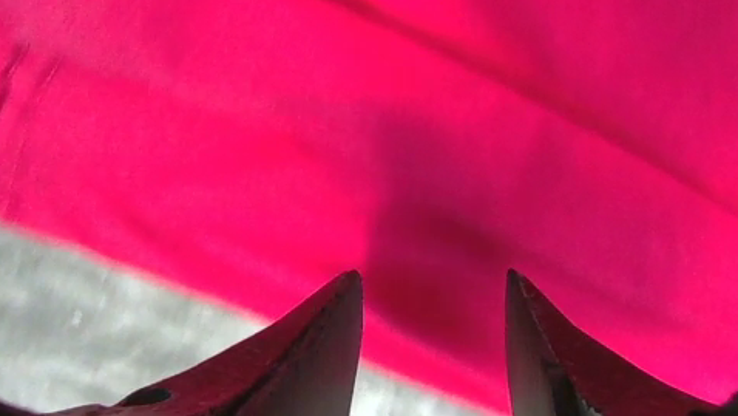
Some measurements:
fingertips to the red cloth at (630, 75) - 7 cm.
